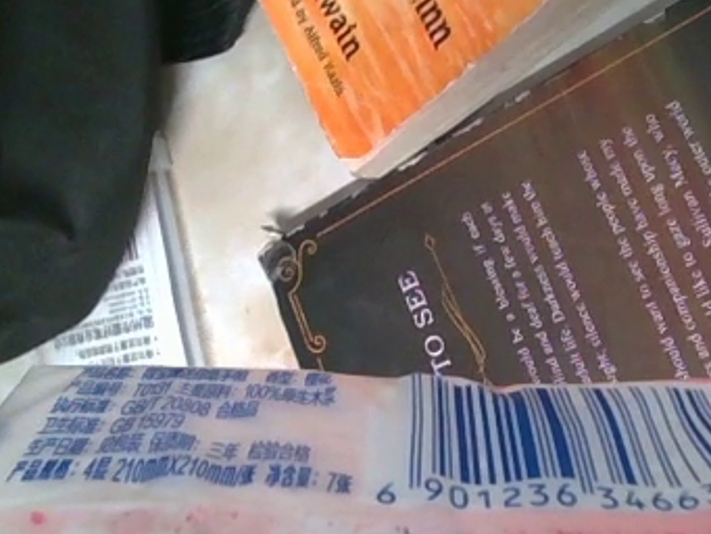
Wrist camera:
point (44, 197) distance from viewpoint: 26.0cm.
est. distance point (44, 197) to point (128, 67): 4.8cm.
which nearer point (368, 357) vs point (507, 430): Point (507, 430).
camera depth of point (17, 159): 24.9cm.
